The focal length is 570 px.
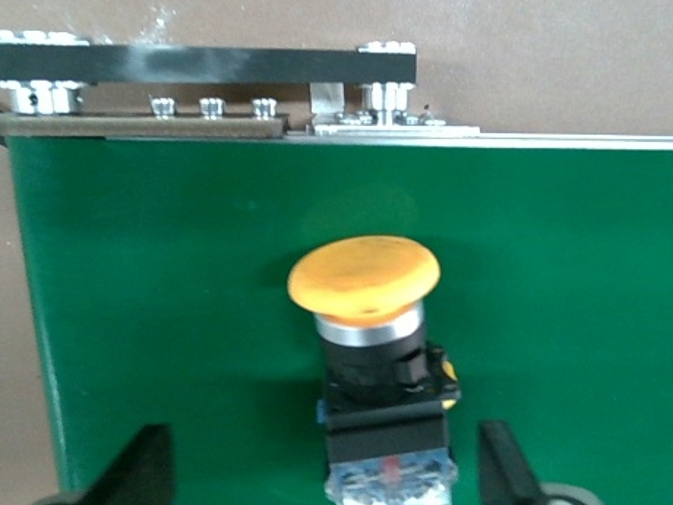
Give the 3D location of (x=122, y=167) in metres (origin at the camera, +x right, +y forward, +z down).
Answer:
(-0.059, 0.159, -0.024)

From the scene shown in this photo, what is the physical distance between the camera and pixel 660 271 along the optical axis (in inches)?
6.60

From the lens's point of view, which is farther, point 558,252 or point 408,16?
point 408,16

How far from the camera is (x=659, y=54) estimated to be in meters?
0.21

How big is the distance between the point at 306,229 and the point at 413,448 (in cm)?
6.8

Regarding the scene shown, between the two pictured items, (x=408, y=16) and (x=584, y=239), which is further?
(x=408, y=16)

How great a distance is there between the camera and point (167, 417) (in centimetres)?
18.3

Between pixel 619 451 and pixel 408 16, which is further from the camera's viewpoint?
pixel 408 16

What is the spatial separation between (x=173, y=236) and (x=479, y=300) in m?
0.09

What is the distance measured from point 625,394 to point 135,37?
0.21 metres

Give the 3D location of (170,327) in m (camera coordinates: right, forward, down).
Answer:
(-0.050, 0.174, 0.022)

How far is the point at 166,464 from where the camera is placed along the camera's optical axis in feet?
0.51

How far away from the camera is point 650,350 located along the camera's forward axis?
6.90 inches

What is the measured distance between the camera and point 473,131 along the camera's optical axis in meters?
0.16

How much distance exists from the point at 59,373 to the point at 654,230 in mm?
186

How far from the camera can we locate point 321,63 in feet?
0.57

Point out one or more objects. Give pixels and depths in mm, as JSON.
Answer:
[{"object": "dark-green belt", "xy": [622, 308], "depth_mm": 171}, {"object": "yellow-capped button", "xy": [366, 352], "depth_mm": 155}]

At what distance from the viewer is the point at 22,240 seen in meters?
0.17
